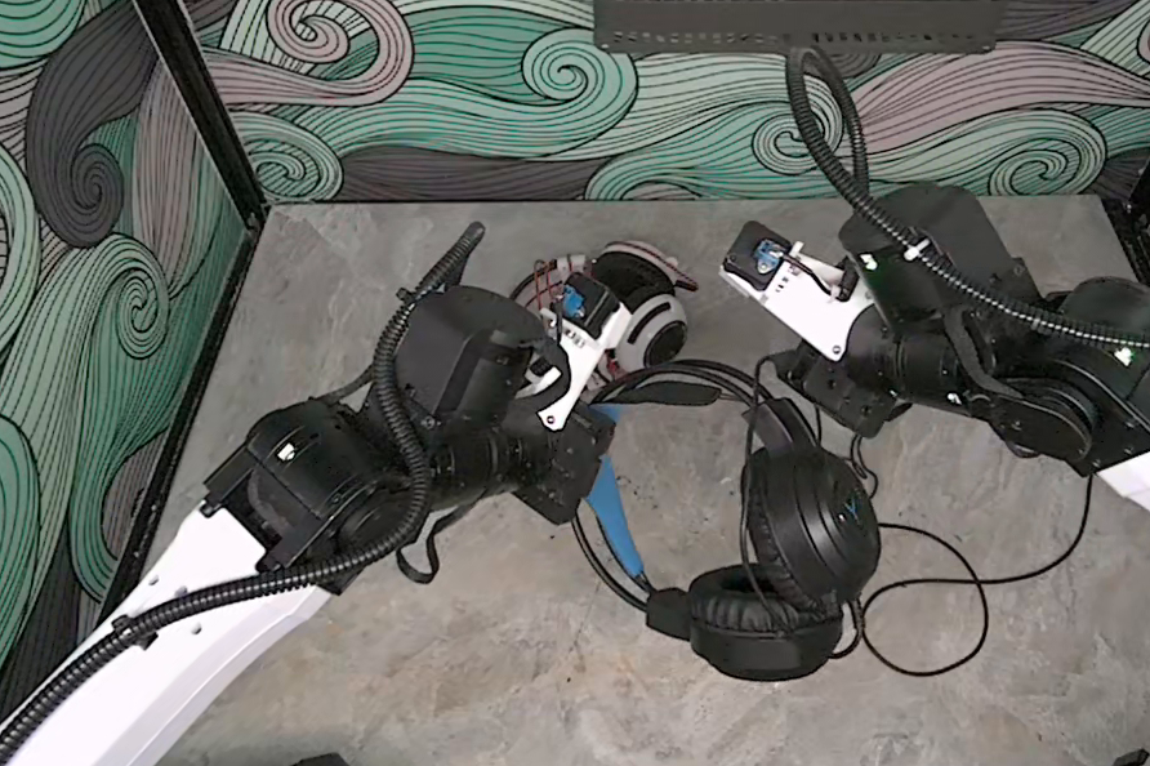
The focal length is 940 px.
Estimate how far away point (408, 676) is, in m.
0.855
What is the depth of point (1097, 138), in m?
1.229
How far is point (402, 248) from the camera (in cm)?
121.2
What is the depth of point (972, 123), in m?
1.206
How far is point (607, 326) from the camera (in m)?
0.599
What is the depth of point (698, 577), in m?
0.625
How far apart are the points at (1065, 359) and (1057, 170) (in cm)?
94.4
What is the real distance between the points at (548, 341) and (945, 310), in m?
0.208
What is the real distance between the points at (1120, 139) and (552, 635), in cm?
93.9
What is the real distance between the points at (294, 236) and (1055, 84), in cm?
98.8
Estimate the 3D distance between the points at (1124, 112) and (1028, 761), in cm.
78.5
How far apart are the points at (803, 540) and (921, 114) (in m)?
0.790
